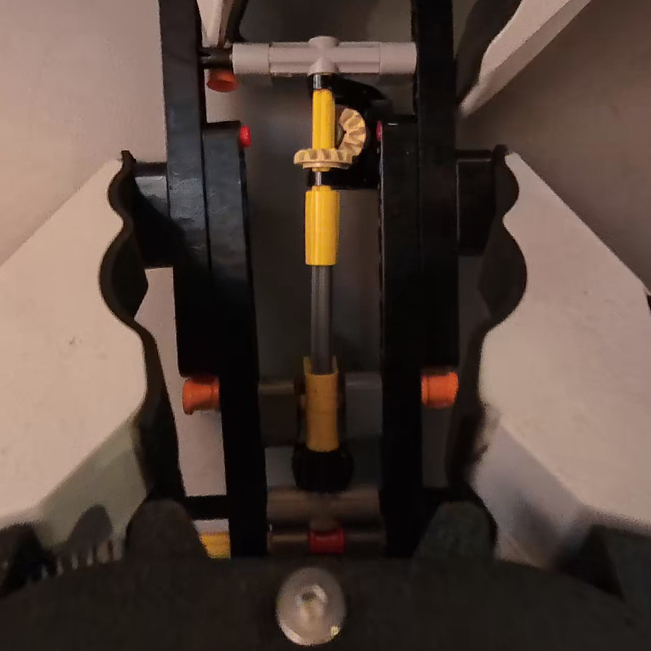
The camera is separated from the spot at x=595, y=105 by 14.2 cm.
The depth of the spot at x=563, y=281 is 9.1 cm.
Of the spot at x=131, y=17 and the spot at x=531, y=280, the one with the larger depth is the spot at x=131, y=17.
